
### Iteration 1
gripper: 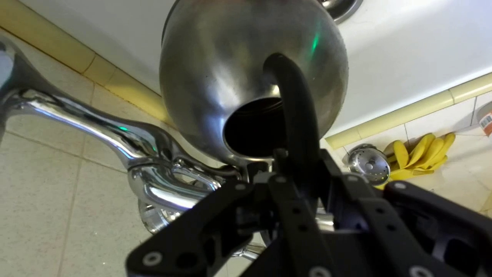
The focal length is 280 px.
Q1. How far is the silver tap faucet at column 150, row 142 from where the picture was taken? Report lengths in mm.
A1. 197 mm.

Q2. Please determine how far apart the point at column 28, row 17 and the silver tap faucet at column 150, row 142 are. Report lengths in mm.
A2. 179 mm.

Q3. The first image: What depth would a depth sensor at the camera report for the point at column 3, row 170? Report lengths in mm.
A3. 205 mm.


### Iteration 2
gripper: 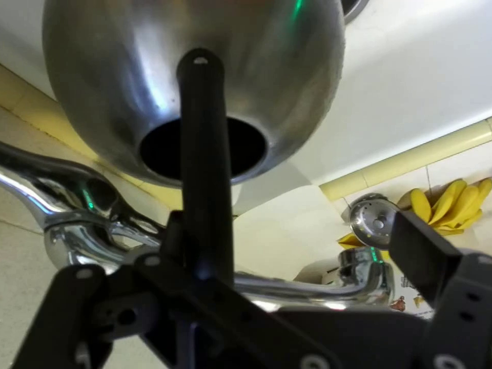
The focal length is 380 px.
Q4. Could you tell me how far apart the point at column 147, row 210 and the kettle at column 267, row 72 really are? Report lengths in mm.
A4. 279 mm.

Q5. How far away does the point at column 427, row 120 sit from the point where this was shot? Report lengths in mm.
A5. 477 mm.

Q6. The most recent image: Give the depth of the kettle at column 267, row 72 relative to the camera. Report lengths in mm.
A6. 163 mm.

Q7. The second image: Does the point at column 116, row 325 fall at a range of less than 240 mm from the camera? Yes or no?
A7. Yes.

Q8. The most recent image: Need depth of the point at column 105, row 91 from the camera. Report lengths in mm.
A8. 161 mm.

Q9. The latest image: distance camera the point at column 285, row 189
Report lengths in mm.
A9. 503 mm.

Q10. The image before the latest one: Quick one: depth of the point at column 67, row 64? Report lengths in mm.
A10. 285 mm.

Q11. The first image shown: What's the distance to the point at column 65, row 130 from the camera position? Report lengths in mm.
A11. 257 mm.

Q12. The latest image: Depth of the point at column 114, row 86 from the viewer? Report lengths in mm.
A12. 159 mm.

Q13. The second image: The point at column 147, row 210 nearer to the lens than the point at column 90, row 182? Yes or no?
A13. No.

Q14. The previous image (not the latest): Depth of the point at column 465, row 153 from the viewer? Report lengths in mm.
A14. 611 mm.

